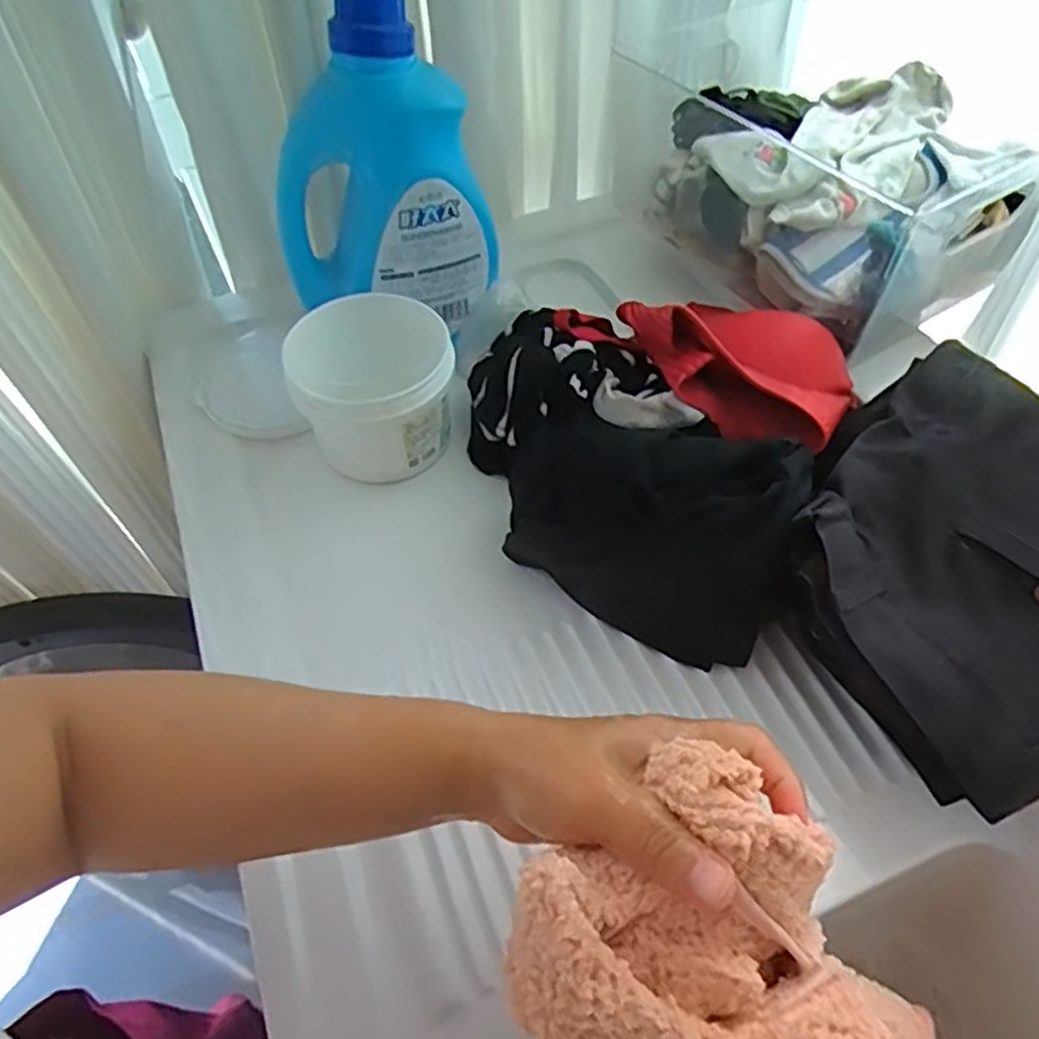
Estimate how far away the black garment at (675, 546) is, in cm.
50.4
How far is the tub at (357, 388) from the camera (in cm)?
60.4
